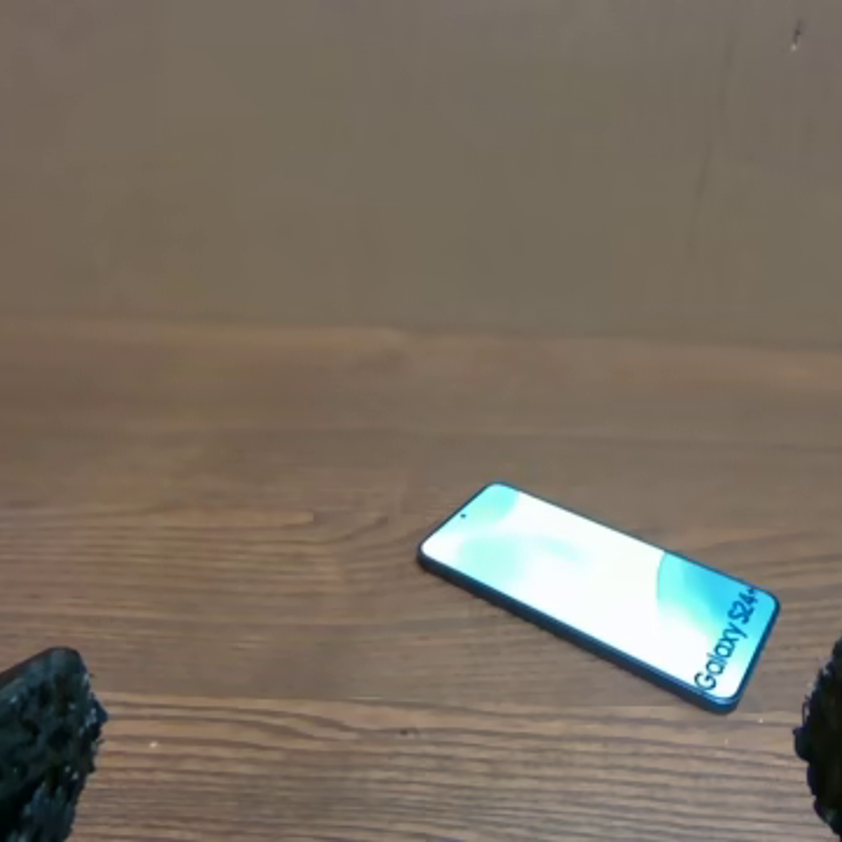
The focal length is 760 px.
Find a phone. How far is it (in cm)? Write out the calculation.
Location: (679, 620)
Opposite edges: (439, 526), (756, 657)
Apparent size = sqrt((756 - 439)^2 + (657 - 526)^2) = 343 px
Real size: about 15.8 cm
Distance from the camera = focal length * real size / apparent size = 760 * 15.8 / 343 = 35.0 cm
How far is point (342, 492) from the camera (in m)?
0.427
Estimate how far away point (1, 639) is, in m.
0.322
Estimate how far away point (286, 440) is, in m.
0.472
